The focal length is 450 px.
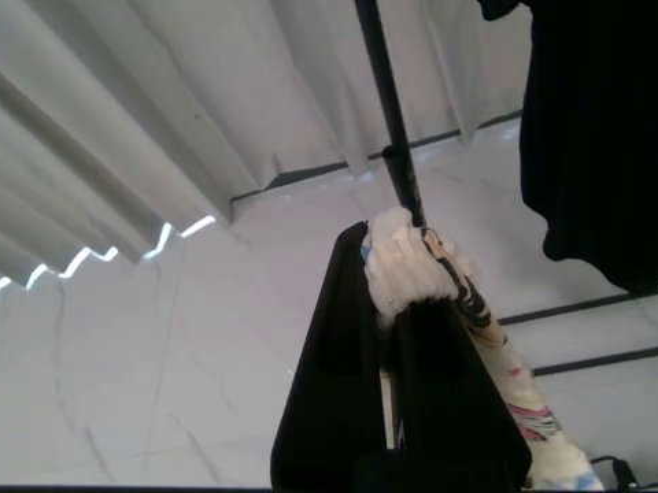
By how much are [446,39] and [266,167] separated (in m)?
0.763

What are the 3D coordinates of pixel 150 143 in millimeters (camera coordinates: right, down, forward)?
(-549, -320, 1381)

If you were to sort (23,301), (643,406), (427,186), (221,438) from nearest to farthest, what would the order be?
(643,406) < (221,438) < (427,186) < (23,301)

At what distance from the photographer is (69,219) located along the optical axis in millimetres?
1667

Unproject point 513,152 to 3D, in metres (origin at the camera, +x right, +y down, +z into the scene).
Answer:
(0.605, -0.308, 1.449)

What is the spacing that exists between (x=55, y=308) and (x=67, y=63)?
3.337 ft

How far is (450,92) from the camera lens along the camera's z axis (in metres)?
1.396

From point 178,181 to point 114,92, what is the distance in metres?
0.368

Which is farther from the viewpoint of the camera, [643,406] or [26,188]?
[26,188]

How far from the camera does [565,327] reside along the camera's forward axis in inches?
42.91

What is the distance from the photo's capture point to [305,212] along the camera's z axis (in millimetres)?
1604

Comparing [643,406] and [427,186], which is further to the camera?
[427,186]

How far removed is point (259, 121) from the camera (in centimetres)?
151.3

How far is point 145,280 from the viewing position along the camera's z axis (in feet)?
5.509

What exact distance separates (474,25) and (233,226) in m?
1.043

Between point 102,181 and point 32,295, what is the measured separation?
703 millimetres

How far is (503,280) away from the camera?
3.996 ft

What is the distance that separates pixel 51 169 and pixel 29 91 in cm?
26.3

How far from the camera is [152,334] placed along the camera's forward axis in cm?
152.2

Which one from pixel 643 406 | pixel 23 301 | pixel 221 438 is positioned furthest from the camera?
pixel 23 301

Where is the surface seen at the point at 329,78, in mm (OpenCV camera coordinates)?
(4, -520, 1380)

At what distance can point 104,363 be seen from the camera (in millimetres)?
1521

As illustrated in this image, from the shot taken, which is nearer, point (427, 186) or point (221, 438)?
point (221, 438)
